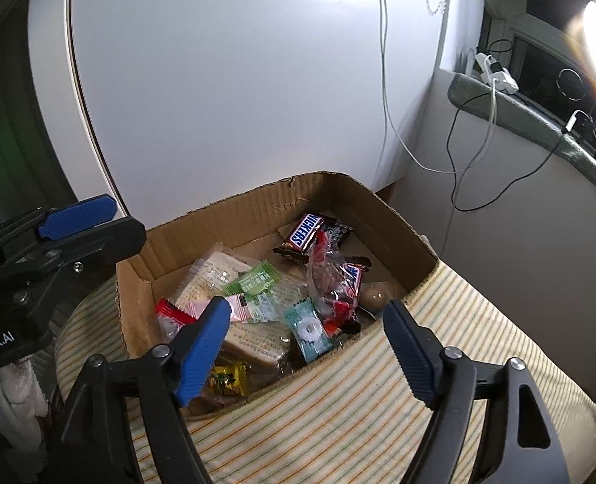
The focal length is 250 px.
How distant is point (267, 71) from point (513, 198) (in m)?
0.53

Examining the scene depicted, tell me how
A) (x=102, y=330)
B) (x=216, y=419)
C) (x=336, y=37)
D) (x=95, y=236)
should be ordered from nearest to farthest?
(x=95, y=236) < (x=216, y=419) < (x=102, y=330) < (x=336, y=37)

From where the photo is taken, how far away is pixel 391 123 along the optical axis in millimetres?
416

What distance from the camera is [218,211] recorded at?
0.785ft

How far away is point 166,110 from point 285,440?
304 mm

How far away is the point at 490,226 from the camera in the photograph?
1.509ft

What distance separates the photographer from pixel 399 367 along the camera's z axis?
0.19 m

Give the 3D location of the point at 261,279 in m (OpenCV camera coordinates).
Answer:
(-0.031, 0.032, 0.205)

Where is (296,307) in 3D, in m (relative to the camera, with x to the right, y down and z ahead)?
(-0.001, 0.048, 0.179)

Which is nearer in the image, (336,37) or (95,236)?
(95,236)

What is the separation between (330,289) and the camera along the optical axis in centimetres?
17.9

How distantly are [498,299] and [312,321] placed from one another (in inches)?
24.67

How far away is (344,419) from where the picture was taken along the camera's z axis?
0.529 feet

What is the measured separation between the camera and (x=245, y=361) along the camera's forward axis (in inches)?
6.66

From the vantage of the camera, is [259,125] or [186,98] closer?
[186,98]

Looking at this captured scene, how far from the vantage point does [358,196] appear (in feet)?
0.88

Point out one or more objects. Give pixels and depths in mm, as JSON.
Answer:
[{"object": "striped table", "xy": [343, 425], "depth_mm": 157}, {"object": "snacks", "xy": [263, 301], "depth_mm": 197}, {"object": "cardboard box", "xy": [239, 212], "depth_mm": 254}]

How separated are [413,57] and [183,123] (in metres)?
0.42
